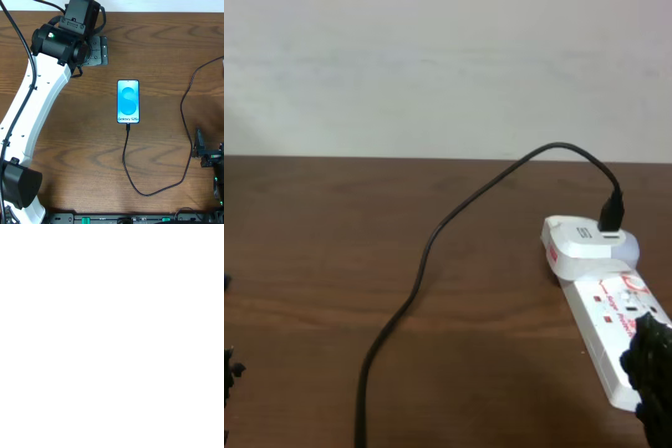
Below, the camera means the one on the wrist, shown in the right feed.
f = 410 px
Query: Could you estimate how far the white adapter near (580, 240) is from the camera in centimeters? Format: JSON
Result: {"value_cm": 34.2}
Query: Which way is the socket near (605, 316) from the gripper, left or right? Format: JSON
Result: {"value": "right"}
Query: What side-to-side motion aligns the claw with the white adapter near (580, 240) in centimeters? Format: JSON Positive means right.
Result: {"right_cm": 13.9}
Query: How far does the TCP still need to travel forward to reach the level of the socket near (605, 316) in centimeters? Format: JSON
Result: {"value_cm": 17.4}
